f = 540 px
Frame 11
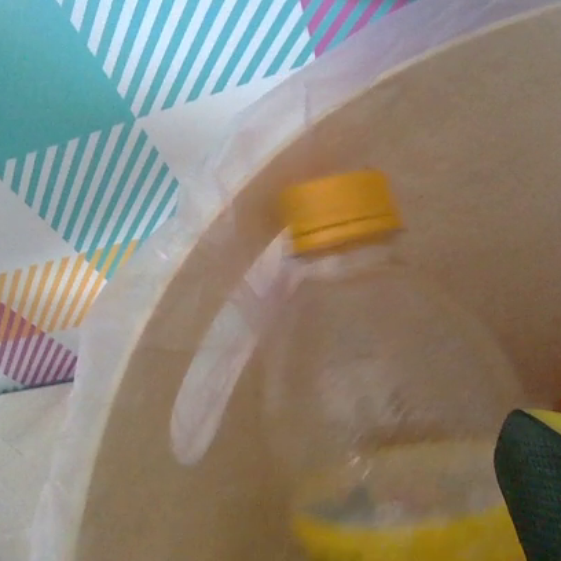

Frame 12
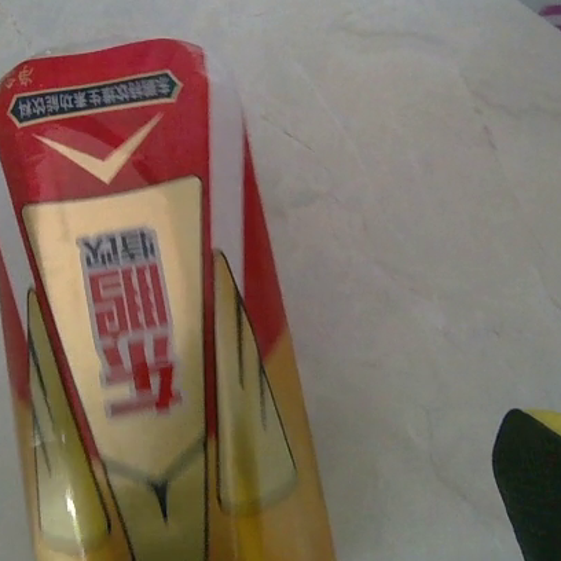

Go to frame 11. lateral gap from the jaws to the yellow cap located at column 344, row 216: right 3.1 cm
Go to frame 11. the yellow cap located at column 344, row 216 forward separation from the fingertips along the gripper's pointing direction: 6.2 cm
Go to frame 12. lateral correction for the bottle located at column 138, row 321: left
